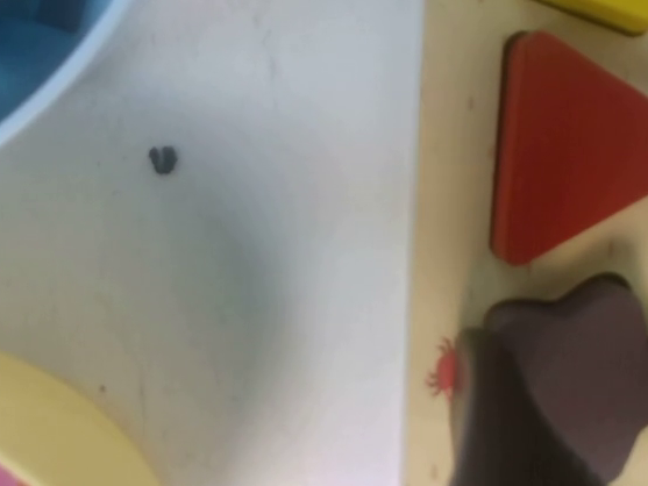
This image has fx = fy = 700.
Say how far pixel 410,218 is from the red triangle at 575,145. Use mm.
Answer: Roughly 29 mm in a straight line.
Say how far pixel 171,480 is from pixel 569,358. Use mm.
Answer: Roughly 75 mm in a straight line.
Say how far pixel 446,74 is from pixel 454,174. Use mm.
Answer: Roughly 16 mm in a straight line.
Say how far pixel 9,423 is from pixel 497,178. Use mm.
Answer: Roughly 79 mm in a straight line.
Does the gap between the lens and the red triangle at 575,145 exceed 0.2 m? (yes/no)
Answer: no
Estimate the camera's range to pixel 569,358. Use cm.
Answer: About 11.5 cm from the camera.
